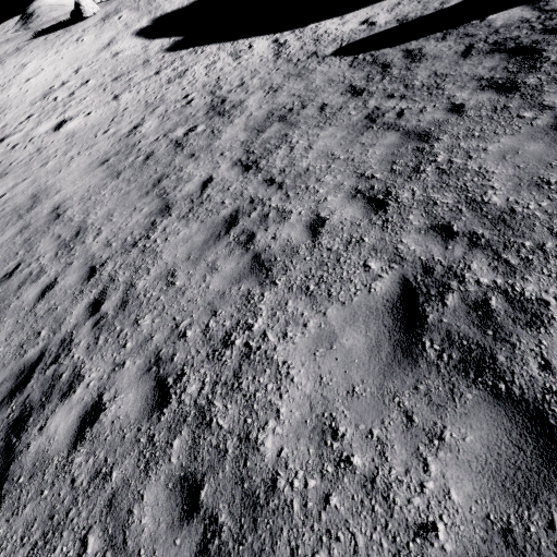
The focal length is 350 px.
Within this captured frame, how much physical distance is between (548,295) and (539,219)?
1190 mm

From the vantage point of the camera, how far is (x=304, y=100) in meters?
10.8

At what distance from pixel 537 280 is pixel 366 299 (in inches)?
70.1

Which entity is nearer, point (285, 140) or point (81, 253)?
point (81, 253)

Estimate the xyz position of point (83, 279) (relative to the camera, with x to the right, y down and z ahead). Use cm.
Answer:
(-389, 0, 735)

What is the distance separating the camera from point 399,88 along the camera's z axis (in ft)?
28.7

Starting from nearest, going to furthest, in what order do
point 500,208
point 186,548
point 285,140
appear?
point 186,548, point 500,208, point 285,140

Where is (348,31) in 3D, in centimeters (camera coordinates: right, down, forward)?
(331, -1164, 1572)

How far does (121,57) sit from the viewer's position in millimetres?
22806

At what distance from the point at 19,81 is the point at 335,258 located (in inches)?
1109

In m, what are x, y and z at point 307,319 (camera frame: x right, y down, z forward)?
(0.38, 0.50, 4.30)

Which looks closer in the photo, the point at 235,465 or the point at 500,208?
the point at 235,465

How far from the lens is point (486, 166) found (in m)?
4.99

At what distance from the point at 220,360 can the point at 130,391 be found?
1286mm

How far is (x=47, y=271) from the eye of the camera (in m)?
8.21

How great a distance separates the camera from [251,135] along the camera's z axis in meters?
10.1

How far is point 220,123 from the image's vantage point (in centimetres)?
1166

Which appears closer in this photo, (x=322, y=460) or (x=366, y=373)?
(x=322, y=460)

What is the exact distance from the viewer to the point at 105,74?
69.6 ft

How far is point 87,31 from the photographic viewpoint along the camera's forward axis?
1057 inches

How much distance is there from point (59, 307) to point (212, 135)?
6.89 metres

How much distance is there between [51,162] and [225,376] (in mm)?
13913

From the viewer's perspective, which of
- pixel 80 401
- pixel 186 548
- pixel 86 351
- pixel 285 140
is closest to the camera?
pixel 186 548
